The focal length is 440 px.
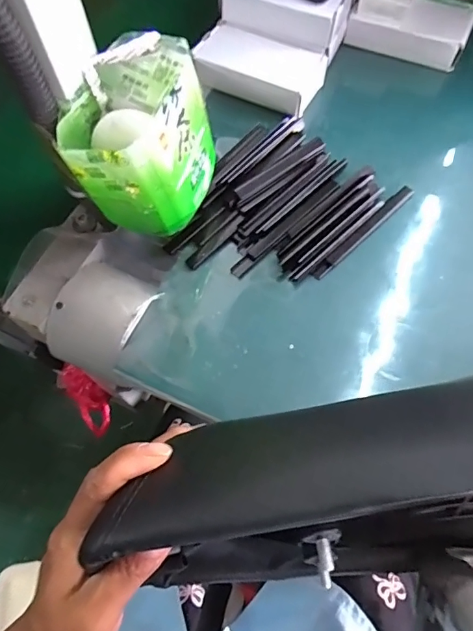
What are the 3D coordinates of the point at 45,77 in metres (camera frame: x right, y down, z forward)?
(-0.120, -0.149, 0.274)

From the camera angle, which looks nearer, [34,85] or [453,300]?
[34,85]

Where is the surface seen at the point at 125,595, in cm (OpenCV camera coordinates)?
(-5.5, 13.7, 21.5)

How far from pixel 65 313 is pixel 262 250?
6.84 inches

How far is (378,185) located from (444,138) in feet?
0.38

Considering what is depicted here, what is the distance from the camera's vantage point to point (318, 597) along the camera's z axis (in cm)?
40.7

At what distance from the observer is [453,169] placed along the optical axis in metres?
0.43

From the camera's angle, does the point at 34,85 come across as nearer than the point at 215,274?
Yes

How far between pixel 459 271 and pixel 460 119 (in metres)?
0.19

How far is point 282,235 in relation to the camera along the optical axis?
1.263 ft

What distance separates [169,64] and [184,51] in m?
0.01

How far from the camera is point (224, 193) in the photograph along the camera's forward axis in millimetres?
400

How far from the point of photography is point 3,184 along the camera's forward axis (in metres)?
1.53

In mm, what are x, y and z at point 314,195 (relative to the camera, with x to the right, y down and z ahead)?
(71, -110, 401)

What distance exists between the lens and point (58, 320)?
1.203 feet

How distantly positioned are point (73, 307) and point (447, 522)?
0.31 meters

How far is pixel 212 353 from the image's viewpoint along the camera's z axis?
34.5 cm

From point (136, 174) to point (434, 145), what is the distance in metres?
0.32

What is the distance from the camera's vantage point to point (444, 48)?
0.47m

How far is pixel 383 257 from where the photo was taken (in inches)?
14.92

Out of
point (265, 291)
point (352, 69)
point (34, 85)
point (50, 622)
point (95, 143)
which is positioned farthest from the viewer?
point (352, 69)

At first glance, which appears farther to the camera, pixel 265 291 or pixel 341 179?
pixel 341 179

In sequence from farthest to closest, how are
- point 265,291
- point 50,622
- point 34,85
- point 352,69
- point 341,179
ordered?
point 352,69
point 341,179
point 265,291
point 34,85
point 50,622
